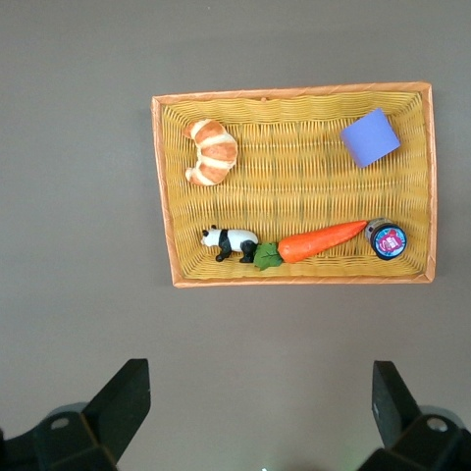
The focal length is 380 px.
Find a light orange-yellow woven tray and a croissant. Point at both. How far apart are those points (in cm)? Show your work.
Light orange-yellow woven tray: at (295, 182), depth: about 60.6 cm
Croissant: at (217, 147), depth: about 55.8 cm
Offset in the image plane: about 12.4 cm
Depth offset = 60.6 - 55.8 = 4.8 cm
Distance = sqrt(offset in the image plane^2 + depth offset^2) = sqrt(12.4^2 + 4.8^2) = 13.3 cm
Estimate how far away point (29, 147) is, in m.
0.628
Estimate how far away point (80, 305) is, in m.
0.668
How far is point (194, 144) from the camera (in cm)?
60.2
